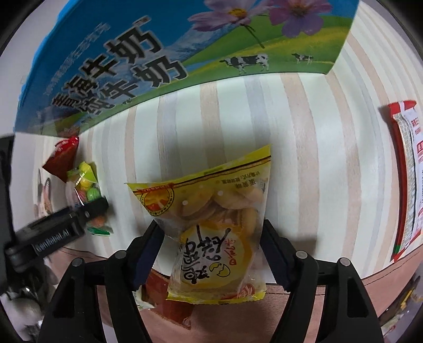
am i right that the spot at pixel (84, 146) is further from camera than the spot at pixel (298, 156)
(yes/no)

yes

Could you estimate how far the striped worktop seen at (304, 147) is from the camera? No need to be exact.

approximately 98 mm

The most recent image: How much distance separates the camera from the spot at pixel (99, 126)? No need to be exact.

approximately 151 mm

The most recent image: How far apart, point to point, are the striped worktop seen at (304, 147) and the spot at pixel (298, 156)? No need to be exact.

approximately 8 mm

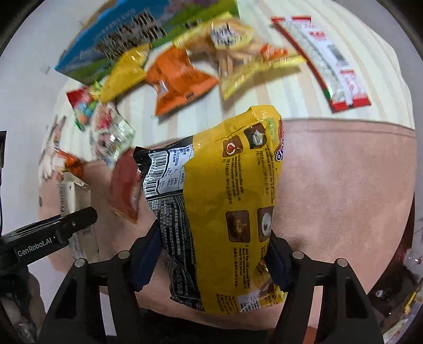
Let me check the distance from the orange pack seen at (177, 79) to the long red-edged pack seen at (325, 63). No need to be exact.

approximately 169 mm

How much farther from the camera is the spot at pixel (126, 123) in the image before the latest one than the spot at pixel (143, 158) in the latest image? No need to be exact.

27 mm

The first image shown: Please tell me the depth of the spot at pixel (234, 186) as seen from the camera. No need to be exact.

approximately 92 mm

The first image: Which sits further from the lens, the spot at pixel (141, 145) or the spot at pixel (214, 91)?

the spot at pixel (141, 145)

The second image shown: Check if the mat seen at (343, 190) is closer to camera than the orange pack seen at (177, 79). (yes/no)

yes

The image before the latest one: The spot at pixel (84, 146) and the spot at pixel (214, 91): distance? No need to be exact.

approximately 175 mm

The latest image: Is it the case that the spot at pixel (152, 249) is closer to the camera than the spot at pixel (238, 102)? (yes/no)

yes

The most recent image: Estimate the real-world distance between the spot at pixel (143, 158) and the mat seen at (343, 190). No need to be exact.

approximately 181 mm

